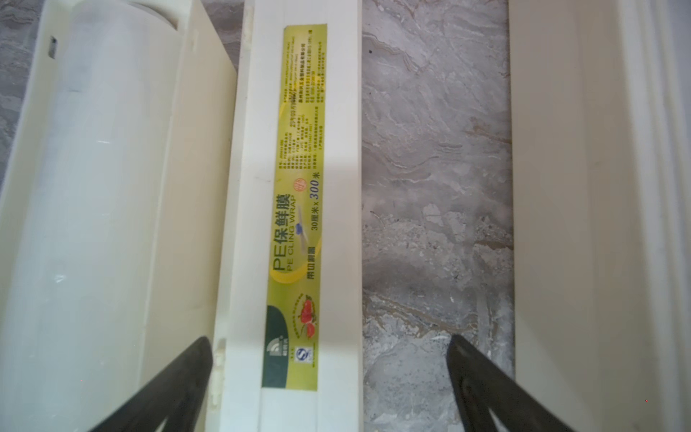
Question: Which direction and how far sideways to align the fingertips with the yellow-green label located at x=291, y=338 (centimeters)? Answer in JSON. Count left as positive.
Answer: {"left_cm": 2.2}

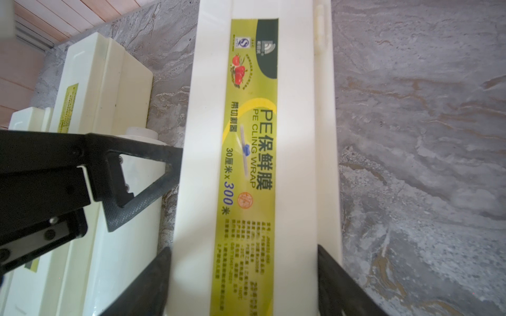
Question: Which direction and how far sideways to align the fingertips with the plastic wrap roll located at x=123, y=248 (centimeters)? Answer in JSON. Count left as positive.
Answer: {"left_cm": 13.0}

